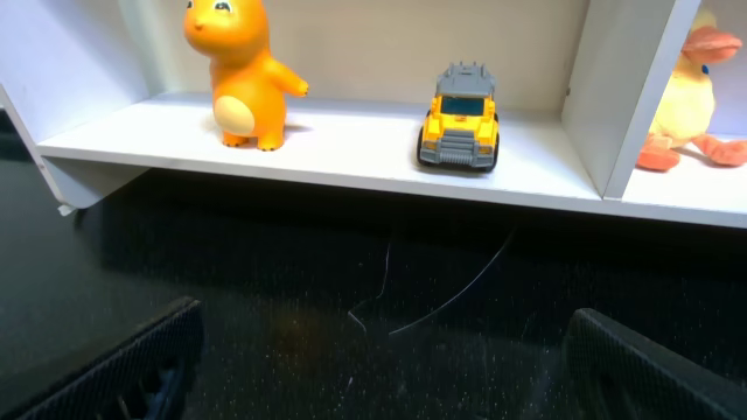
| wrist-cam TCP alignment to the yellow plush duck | Right 24 cm; up 0 cm |
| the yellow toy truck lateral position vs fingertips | Right 6 cm |
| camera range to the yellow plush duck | 30 cm |
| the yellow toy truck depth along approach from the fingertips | 21 cm |
